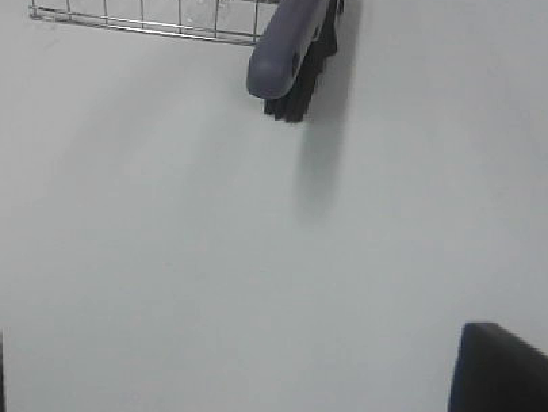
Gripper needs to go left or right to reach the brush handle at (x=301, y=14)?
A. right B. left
A
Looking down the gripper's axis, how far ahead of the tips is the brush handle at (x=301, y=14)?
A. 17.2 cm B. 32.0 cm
B
